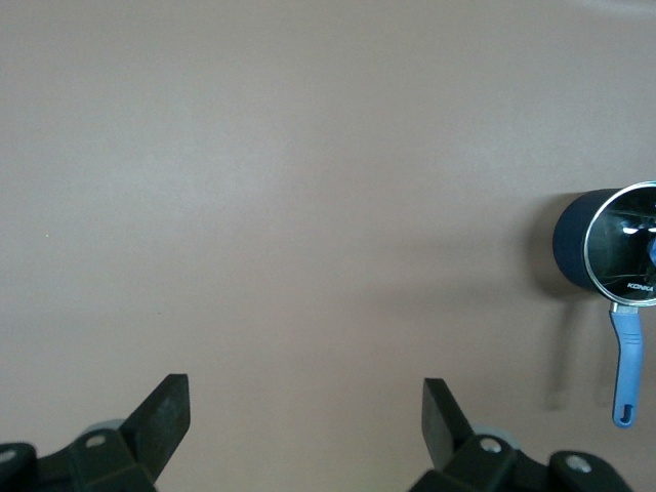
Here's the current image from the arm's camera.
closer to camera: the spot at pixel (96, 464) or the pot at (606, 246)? the spot at pixel (96, 464)
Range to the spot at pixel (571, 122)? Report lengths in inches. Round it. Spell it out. twenty-four inches
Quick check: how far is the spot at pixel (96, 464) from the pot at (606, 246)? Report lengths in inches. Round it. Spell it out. twenty-eight inches
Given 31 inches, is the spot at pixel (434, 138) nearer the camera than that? yes
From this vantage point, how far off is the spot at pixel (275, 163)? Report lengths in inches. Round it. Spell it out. twenty-four inches
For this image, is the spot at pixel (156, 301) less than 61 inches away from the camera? yes
